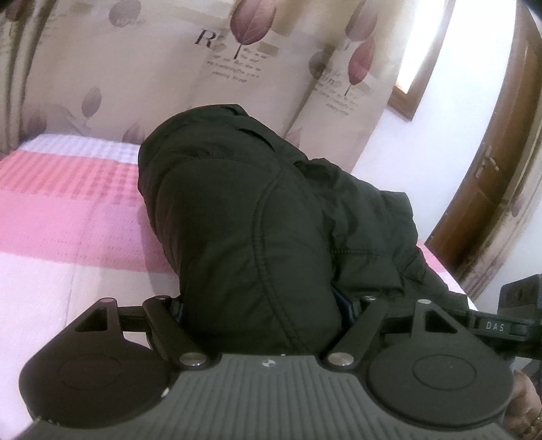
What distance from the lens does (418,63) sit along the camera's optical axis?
1.804 feet

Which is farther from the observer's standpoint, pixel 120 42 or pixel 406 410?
pixel 120 42

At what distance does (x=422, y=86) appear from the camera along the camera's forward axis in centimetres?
58.5

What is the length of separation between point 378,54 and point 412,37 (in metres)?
0.207

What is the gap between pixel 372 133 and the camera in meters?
0.655

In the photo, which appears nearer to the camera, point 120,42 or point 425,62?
point 120,42

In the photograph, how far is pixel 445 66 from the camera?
21.86 inches

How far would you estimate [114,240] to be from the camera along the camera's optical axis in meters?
0.262

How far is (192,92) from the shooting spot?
1.666 ft

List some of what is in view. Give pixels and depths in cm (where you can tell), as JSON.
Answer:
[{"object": "door", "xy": [498, 162]}, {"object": "curtain", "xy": [142, 68], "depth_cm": 44.8}, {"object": "bedspread", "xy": [68, 210]}, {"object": "jacket", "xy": [257, 216]}]

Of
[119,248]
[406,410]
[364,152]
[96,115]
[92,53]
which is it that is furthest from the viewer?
[364,152]

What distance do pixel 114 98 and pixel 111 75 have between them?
61mm

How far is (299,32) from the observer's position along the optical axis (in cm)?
45.4

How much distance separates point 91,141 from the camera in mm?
475

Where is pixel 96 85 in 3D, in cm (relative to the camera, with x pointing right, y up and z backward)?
(-41.7, 32.4, -43.2)

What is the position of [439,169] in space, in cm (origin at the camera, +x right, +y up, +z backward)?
(65.6, 19.3, -78.0)

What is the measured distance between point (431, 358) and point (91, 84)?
0.706 meters

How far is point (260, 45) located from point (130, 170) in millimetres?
385
